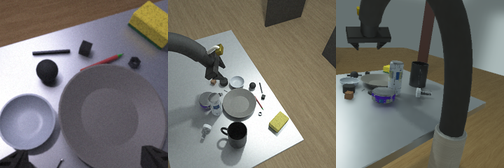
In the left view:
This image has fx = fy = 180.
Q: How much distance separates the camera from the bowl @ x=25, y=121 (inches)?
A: 10.7 inches.
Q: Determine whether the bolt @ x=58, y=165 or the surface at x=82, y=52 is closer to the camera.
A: The bolt @ x=58, y=165.
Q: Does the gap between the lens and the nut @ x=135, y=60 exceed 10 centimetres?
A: Yes.
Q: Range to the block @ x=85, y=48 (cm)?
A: 32.4 centimetres.
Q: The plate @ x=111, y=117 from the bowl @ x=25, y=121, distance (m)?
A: 0.135 metres.
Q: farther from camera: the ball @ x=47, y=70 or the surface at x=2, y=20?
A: The surface at x=2, y=20.
